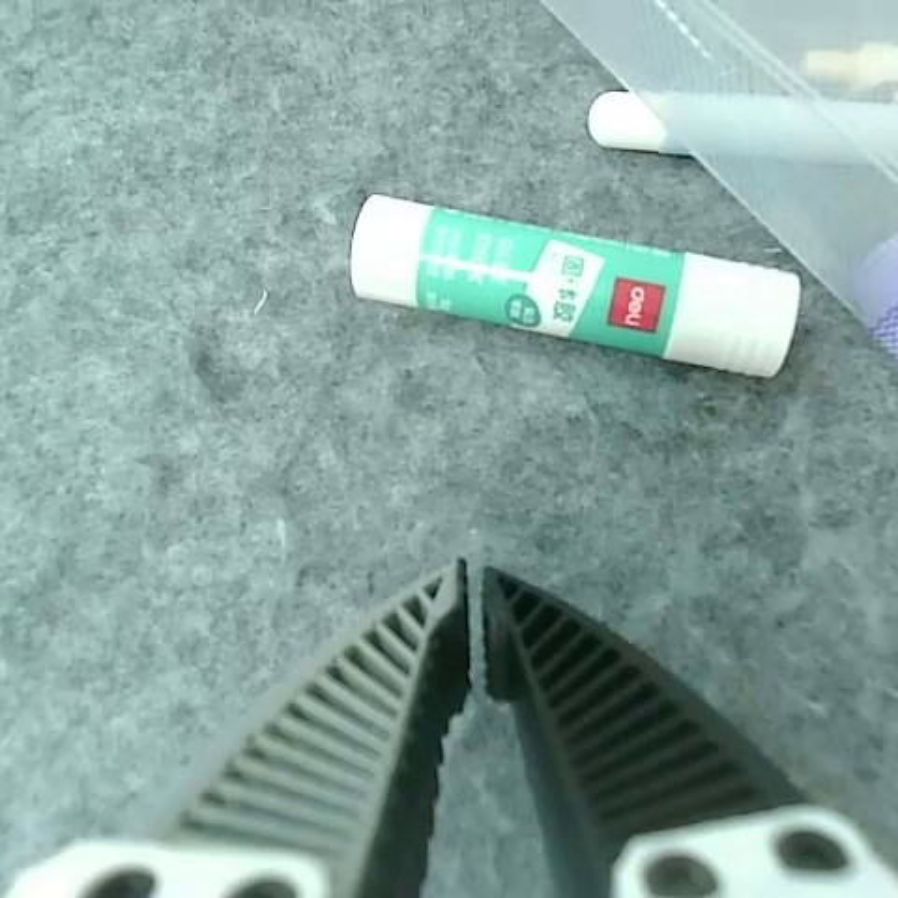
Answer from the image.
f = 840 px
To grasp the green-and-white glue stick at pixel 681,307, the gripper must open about 0.7in.
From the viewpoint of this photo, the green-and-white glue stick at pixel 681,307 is 5.9in away.
